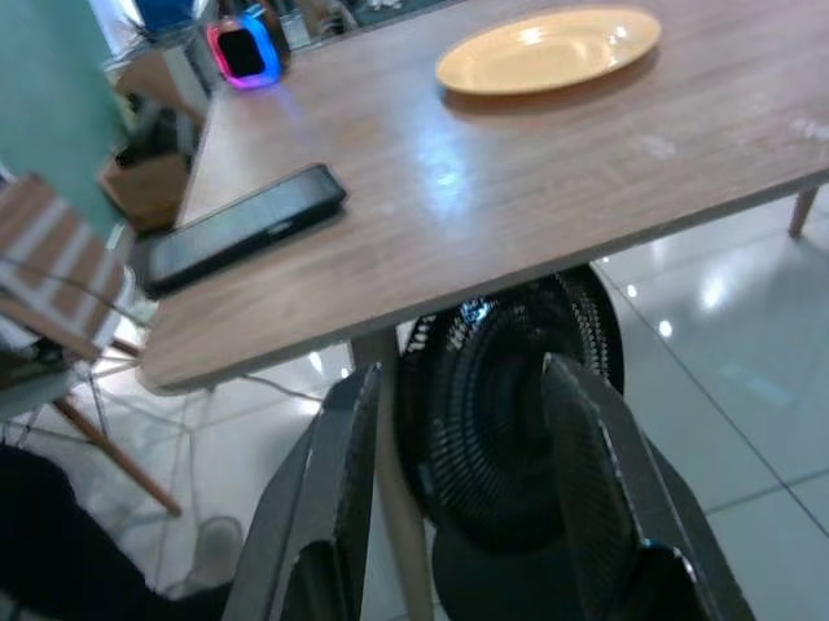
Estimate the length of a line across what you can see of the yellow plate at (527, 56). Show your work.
Physical size ≈ 20.4 cm
Opposite edges: (438, 79), (659, 23)
Size in pixels = √((659 − 438)² + (79 − 23)²) = 228 px
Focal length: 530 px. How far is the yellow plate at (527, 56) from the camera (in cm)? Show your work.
Distance = focal length × physical size / size in pixels = 530 × 20.4 / 228 = 47.4 cm
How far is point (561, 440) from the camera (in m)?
0.094
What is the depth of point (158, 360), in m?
0.308
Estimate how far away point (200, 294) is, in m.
0.350
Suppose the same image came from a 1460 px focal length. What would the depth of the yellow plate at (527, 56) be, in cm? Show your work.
Distance = focal length × physical size / size in pixels = 1460 × 20.4 / 228 = 130.6 cm
